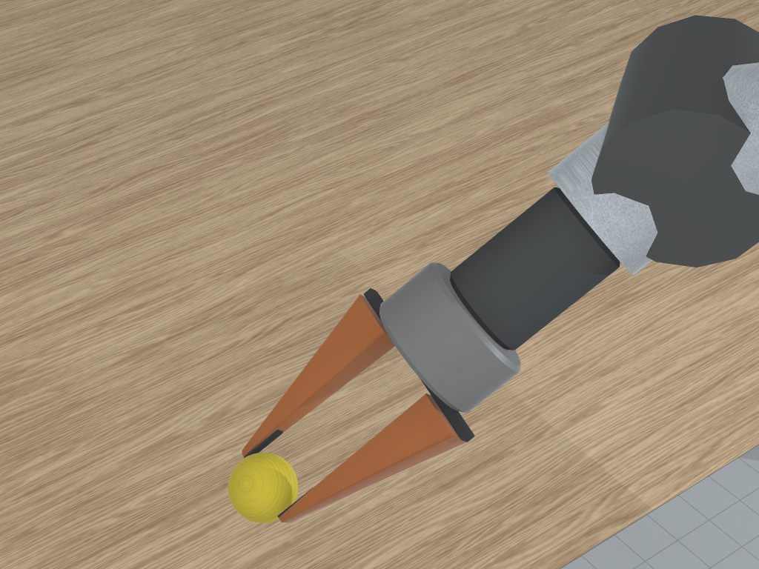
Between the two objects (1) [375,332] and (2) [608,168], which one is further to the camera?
(1) [375,332]

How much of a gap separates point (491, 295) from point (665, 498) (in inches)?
64.91

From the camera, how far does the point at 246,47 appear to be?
11.879 feet

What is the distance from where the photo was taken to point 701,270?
2743 mm

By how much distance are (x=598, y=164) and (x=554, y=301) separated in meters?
0.079

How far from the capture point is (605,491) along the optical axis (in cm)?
227.4

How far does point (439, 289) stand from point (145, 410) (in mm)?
1864

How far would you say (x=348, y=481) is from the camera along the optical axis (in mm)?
729

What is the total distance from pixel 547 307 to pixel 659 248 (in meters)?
0.065

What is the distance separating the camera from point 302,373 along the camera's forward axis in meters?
0.757

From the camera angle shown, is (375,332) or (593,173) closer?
(593,173)

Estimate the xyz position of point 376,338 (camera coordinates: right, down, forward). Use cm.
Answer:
(-0.2, 3.0, 74.0)

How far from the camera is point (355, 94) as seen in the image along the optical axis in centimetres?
338.8

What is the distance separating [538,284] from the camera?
697mm

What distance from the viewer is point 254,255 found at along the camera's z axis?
286.1cm

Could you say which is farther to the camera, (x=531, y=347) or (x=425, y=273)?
(x=531, y=347)

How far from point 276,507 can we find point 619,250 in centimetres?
23.7

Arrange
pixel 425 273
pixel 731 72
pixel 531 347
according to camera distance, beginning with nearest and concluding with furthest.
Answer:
1. pixel 731 72
2. pixel 425 273
3. pixel 531 347

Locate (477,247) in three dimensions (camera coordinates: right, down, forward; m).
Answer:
(0.209, -0.078, 2.844)

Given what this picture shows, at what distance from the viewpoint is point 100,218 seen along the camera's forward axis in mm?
3003

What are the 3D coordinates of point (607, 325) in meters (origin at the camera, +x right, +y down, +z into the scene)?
(0.446, 0.081, 2.620)

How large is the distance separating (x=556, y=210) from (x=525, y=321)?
6.1 cm

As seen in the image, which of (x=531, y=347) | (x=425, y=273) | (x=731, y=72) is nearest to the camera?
(x=731, y=72)
